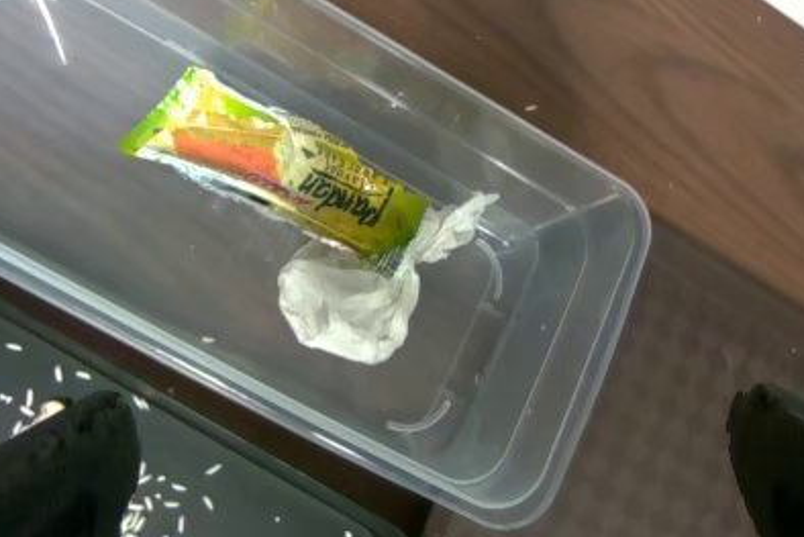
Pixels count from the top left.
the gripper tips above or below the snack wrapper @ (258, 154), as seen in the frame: below
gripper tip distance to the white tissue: 19.3 centimeters
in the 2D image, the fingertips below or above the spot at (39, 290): below
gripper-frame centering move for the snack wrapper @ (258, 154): left: 7.7 centimeters and down: 4.6 centimeters
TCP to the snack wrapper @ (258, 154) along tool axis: 20.5 centimeters
